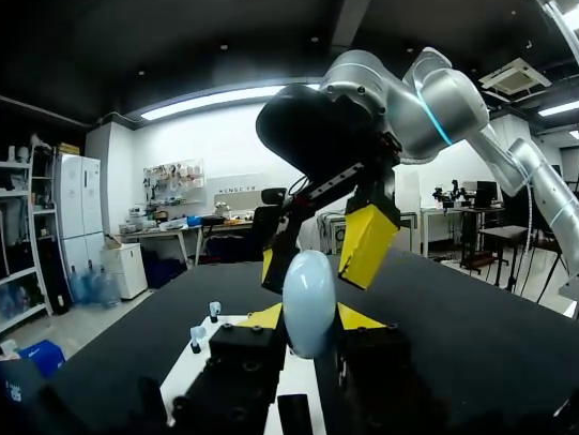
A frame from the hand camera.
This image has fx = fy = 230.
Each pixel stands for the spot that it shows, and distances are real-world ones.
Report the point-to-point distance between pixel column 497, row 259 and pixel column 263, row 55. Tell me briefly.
About 435 centimeters, straight-line.
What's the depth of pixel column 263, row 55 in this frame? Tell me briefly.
It's roughly 256 centimeters from the lens.
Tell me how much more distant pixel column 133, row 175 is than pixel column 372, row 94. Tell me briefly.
Roughly 300 centimeters farther from the camera.
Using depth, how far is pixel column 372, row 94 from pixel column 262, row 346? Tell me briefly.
Looks like 25 centimeters.
